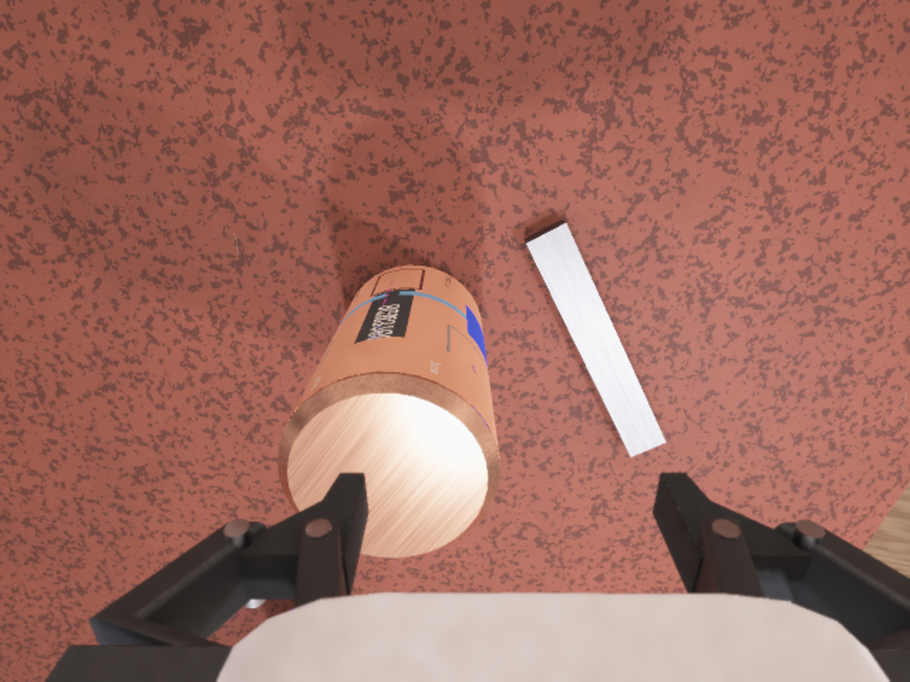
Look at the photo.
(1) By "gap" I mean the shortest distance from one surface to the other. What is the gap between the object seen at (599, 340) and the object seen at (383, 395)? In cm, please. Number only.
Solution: 3.4
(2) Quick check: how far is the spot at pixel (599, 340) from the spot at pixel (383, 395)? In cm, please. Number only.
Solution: 14.7
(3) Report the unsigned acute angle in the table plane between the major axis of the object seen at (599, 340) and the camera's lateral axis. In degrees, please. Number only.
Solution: 62
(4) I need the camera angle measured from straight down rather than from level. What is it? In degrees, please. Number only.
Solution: 23
